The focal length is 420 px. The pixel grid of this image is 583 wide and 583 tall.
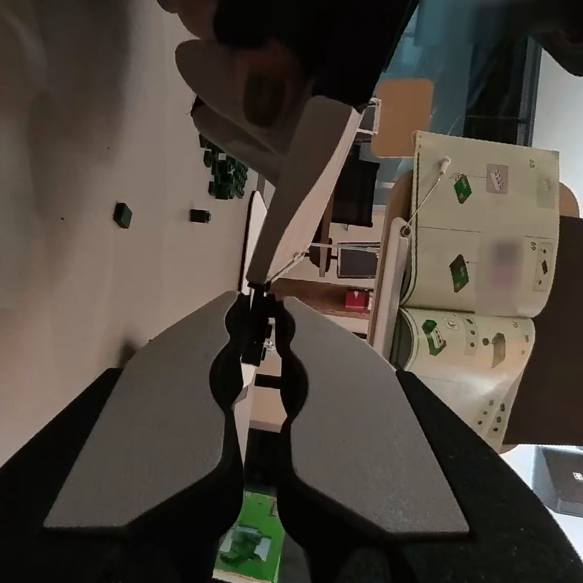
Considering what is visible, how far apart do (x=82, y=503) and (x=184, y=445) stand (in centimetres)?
1.8

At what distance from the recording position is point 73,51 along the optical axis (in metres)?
0.141

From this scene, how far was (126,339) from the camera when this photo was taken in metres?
0.192

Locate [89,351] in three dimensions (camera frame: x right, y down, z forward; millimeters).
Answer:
(-82, 25, 161)

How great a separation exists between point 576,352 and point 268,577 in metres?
0.455

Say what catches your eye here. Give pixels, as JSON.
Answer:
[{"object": "open instruction booklet", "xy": [475, 264]}]

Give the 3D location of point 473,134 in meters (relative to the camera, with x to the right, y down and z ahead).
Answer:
(1.734, -1.471, 4.403)

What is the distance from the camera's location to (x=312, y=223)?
134 millimetres

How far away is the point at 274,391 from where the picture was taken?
154.69 inches

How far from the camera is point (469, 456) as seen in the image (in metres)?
0.075

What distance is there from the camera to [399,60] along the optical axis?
4705 mm

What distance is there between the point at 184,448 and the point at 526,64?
17.088 feet

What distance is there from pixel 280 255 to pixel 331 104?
4.3 centimetres

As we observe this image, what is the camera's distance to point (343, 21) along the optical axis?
0.383 feet

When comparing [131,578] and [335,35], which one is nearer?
[131,578]

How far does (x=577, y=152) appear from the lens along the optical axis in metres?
4.004
